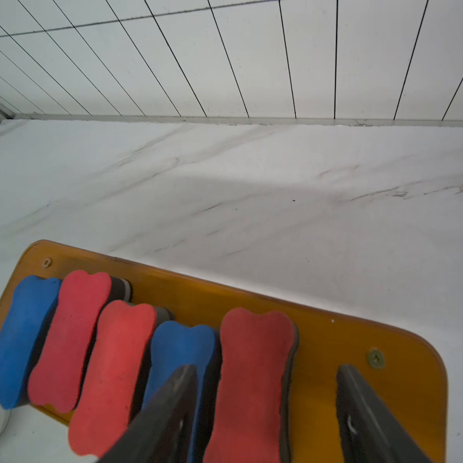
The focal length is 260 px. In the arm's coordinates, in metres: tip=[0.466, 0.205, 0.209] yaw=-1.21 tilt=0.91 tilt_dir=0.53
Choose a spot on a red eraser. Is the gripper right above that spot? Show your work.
Red eraser: pixel (258, 338)
Spot straight below the gripper: (279, 375)
Error right in the image ≈ -0.010 m
Error up in the image ≈ 0.016 m
Image right, in the arm's axes = (cos(yaw), sin(yaw)) = (cos(-1.21), sin(-1.21)) = (0.353, -0.936)
Image up, in the arm's axes = (-sin(yaw), cos(yaw)) = (0.936, 0.353)
Move = error right * image right + error up * image up = -0.010 * (0.353, -0.936) + 0.016 * (0.936, 0.353) = (0.011, 0.015) m
Target = tip + move = (0.466, 0.205) + (0.011, 0.015) = (0.477, 0.220) m
Distance to move = sqrt(0.011^2 + 0.015^2) = 0.019 m
Lined up (within 0.02 m)? 0.019 < 0.02, so yes
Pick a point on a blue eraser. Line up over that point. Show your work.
Blue eraser: pixel (16, 349)
Spot straight below the gripper: (279, 375)
Error right in the image ≈ -0.163 m
Error up in the image ≈ 0.010 m
Image right, in the arm's axes = (cos(yaw), sin(yaw)) = (cos(-1.21), sin(-1.21)) = (0.353, -0.936)
Image up, in the arm's axes = (-sin(yaw), cos(yaw)) = (0.936, 0.353)
Move = error right * image right + error up * image up = -0.163 * (0.353, -0.936) + 0.010 * (0.936, 0.353) = (-0.048, 0.156) m
Target = tip + move = (0.466, 0.205) + (-0.048, 0.156) = (0.418, 0.361) m
Distance to move = sqrt((-0.048)^2 + 0.156^2) = 0.163 m
Lined up before moving (within 0.02 m)? 0.163 >= 0.02, so no
